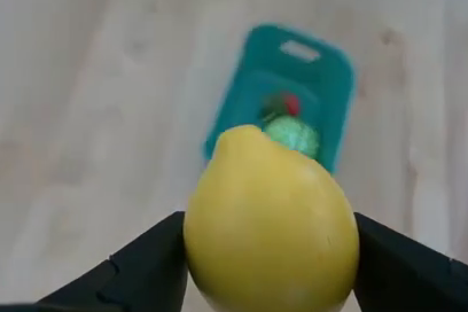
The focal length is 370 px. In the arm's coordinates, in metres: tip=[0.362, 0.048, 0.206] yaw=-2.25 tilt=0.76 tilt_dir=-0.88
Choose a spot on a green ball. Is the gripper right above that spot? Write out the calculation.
Green ball: at (286, 130)
Where the gripper would land: (271, 232)
Error right in the picture ≈ 0.061 m
Error up in the picture ≈ 0.124 m
Picture right, in the arm's axes = (cos(yaw), sin(yaw)) = (cos(-2.25), sin(-2.25)) = (-0.628, -0.778)
Picture up, in the arm's axes = (-sin(yaw), cos(yaw)) = (0.778, -0.628)
Move = error right · picture right + error up · picture up = 0.061 · (-0.628, -0.778) + 0.124 · (0.778, -0.628) = (0.058, -0.125) m
New position = tip + move = (0.362, 0.048) + (0.058, -0.125) = (0.420, -0.077) m
Distance to move = √(0.058² + (-0.125)²) = 0.138 m
Lined up (within 0.02 m)? 0.138 ≥ 0.02, so no
